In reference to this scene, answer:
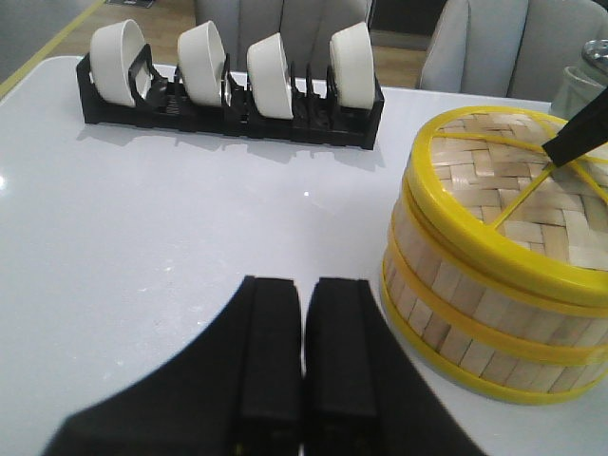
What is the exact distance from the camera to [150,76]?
0.701m

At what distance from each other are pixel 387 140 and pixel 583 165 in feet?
1.172

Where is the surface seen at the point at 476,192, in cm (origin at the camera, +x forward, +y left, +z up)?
(35.7, -13.1, 1.1)

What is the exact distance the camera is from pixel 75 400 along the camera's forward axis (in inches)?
13.50

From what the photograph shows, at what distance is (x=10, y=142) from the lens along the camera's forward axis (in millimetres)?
583

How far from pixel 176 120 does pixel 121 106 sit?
0.241ft

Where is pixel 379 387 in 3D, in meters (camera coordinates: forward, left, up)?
(0.080, -0.013, -0.031)

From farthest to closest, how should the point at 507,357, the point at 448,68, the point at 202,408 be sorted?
the point at 448,68 > the point at 507,357 > the point at 202,408

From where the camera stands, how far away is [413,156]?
1.287ft

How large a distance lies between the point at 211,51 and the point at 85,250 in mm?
317

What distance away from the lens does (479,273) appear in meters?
0.326

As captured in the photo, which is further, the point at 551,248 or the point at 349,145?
the point at 349,145

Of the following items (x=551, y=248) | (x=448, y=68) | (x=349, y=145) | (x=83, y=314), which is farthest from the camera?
(x=448, y=68)

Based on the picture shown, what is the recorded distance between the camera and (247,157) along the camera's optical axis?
627 millimetres

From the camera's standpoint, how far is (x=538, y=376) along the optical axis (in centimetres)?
36.5

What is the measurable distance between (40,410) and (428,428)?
0.353 meters

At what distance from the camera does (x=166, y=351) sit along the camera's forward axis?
15.12 inches

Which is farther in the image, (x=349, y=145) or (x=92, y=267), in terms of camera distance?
(x=349, y=145)

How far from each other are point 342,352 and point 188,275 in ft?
1.259

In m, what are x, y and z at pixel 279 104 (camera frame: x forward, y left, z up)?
(0.638, 0.034, 0.139)

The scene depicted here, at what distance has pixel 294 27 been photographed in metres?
1.388

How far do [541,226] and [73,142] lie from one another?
1.781 feet

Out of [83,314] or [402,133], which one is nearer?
[83,314]
